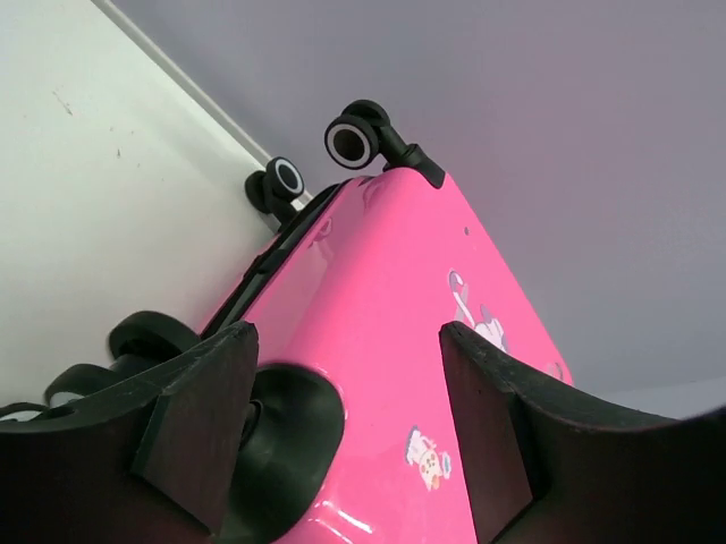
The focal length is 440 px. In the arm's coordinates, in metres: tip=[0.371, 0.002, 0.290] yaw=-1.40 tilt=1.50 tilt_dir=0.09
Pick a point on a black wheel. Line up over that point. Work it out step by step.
Black wheel: pixel (154, 336)
Spot straight below the gripper: (47, 439)
Offset right in the picture ≈ -0.019 m (as if seen from straight overhead; perspective puts the point's pixel right of the landing spot)
Offset up in the picture ≈ 0.019 m
Picture right, in the arm's axes = (cos(yaw), sin(yaw)) = (cos(-1.40), sin(-1.40)) = (0.170, -0.985)
Picture up, in the arm's axes = (-sin(yaw), cos(yaw)) = (0.985, 0.170)
Move = offset right × picture right + offset up × picture up = -0.019 × (0.170, -0.985) + 0.019 × (0.985, 0.170) = (0.015, 0.022) m
Target = tip + move = (0.371, 0.002) + (0.015, 0.022) = (0.386, 0.024) m
Distance to move = √(0.015² + 0.022²) = 0.027 m
Lined up before the move (within 0.02 m)? 0.027 ≥ 0.02, so no
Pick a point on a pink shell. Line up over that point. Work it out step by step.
Pink shell: pixel (397, 341)
Spot straight below the gripper: (47, 439)
Offset right in the picture ≈ 0.109 m
Offset up in the picture ≈ 0.047 m
Picture right, in the arm's axes = (cos(yaw), sin(yaw)) = (cos(-1.40), sin(-1.40)) = (0.170, -0.985)
Picture up, in the arm's axes = (-sin(yaw), cos(yaw)) = (0.985, 0.170)
Move = offset right × picture right + offset up × picture up = 0.109 × (0.170, -0.985) + 0.047 × (0.985, 0.170) = (0.065, -0.099) m
Target = tip + move = (0.371, 0.002) + (0.065, -0.099) = (0.436, -0.097) m
Distance to move = √(0.065² + (-0.099)²) = 0.118 m
Lined up before the move (within 0.02 m)? 0.118 ≥ 0.02, so no
